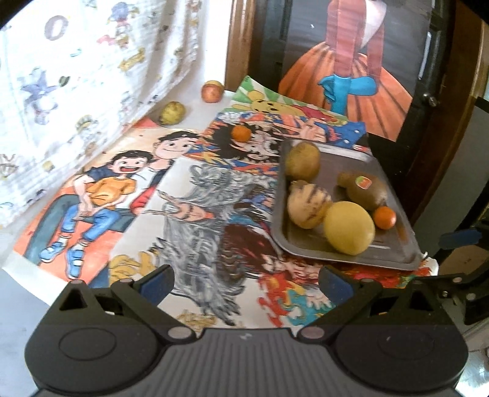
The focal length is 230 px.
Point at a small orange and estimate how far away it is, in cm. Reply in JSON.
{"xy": [241, 133], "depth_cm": 41.2}
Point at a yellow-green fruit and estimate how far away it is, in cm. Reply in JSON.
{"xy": [173, 113], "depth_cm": 43.7}
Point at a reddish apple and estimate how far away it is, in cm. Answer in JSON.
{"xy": [211, 91], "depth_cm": 58.4}
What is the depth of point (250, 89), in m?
0.663
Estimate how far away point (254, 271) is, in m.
0.204
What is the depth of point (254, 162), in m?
0.373
